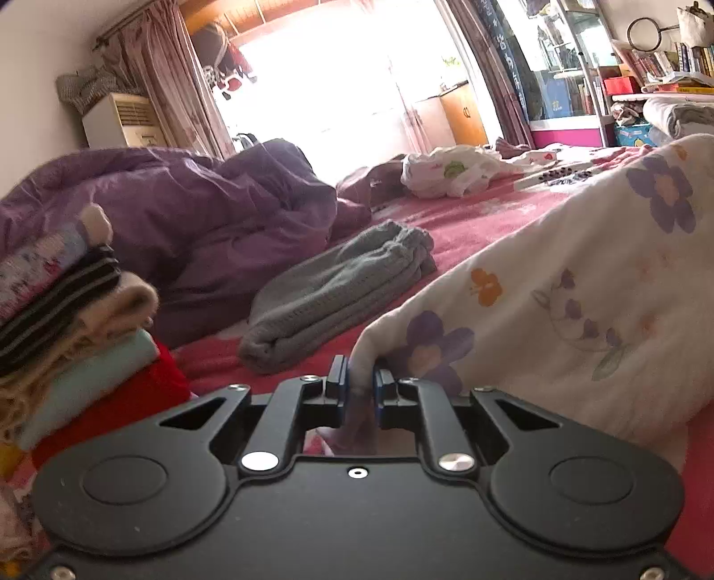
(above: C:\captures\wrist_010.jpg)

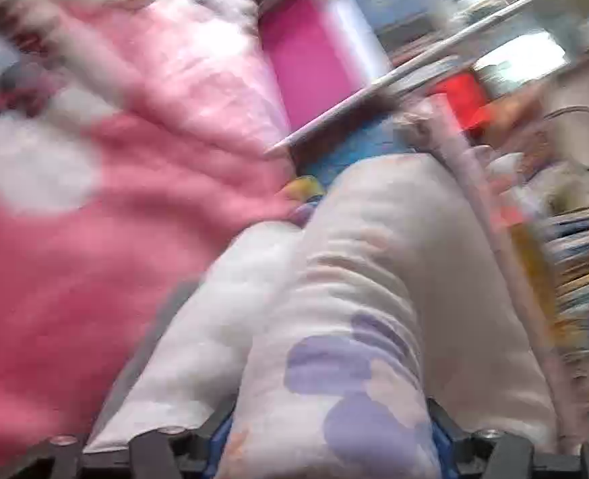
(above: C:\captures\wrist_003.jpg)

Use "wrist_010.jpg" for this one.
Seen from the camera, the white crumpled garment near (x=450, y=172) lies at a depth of 64.3 cm.
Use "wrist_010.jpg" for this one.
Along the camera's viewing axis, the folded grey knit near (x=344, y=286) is 34.6 cm out.
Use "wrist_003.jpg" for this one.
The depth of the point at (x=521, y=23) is 123.6 cm.
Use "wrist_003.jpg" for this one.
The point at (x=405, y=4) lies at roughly 151.6 cm from the camera.
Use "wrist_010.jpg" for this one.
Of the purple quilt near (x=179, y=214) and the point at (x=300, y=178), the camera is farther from the point at (x=300, y=178).
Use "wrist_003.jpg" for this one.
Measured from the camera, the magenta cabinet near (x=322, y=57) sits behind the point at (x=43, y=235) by 131.1 cm.
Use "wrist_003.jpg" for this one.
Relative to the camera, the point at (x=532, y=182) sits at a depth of 119.3 cm.
